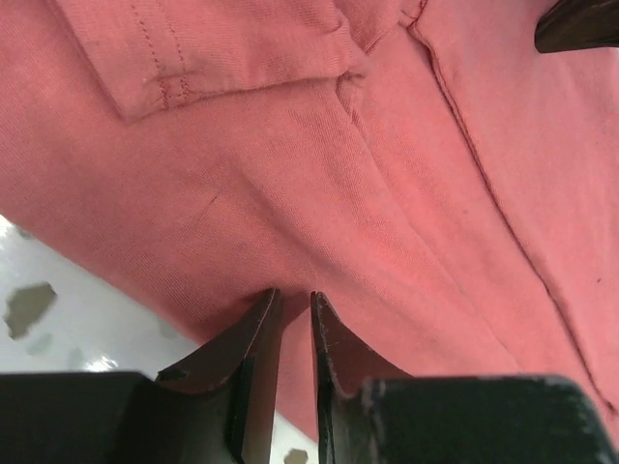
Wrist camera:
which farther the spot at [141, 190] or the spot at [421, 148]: the spot at [421, 148]
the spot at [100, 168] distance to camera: 0.12 metres
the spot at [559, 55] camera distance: 0.19 metres
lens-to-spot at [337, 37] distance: 0.13 metres
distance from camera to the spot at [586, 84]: 0.21 metres
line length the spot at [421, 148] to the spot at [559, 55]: 0.10 metres
